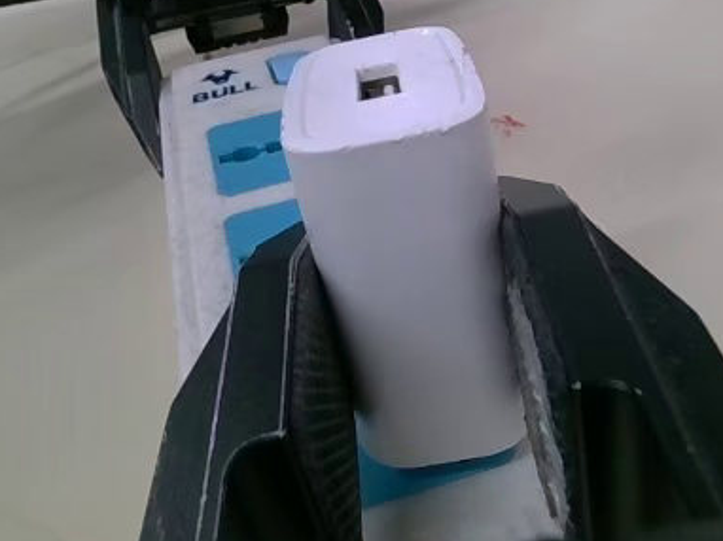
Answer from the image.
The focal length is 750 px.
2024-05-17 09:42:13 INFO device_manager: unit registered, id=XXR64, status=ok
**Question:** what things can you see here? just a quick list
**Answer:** white charger, power strip, black gripper jaws, pale surface

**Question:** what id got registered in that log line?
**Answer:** the registered id is XXR64.

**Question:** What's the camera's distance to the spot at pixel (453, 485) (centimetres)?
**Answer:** around 9.7 cm

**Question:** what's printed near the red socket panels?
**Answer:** the socket panels are actually blue, and the word printed near them is bull.

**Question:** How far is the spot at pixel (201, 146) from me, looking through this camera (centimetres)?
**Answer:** around 16.7 cm

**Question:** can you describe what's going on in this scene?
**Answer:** a black gripper is holding a white charger block with a square opening on its end. it's right over a white power strip with blue socket areas, which lies on a pale surface. another black clamp-like thing is around the far end of the strip.

